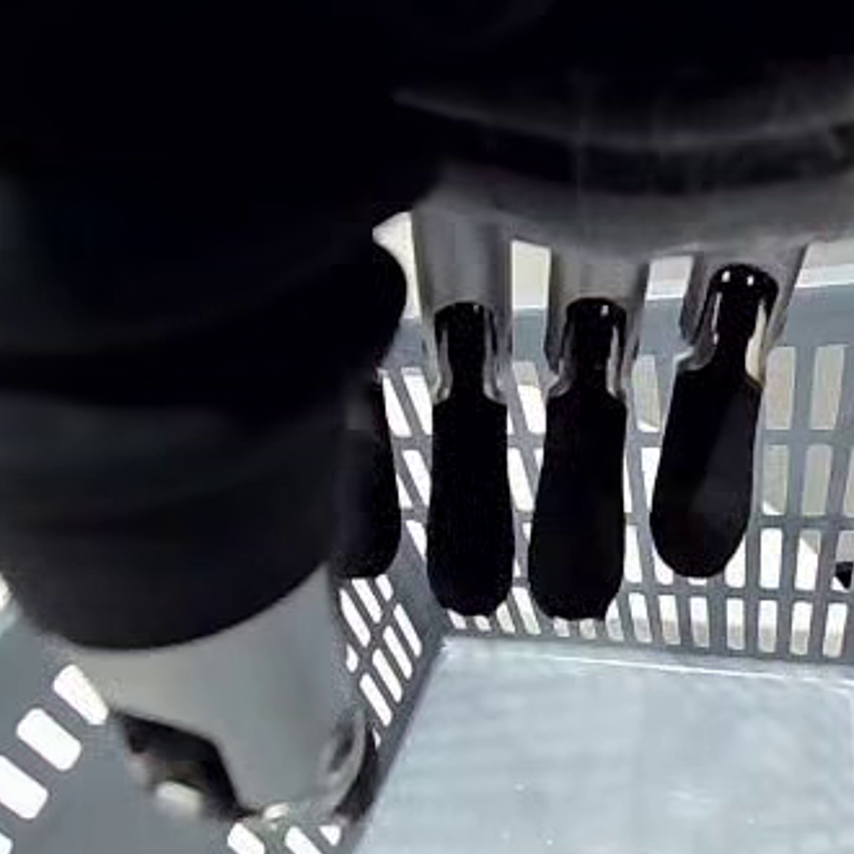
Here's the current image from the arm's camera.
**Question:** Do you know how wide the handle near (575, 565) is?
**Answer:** 0.5 inches

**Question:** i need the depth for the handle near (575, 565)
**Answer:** 4.9 inches

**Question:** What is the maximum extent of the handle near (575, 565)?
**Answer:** 2.0 inches

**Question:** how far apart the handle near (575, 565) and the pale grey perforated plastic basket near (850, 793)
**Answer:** 10.3 inches

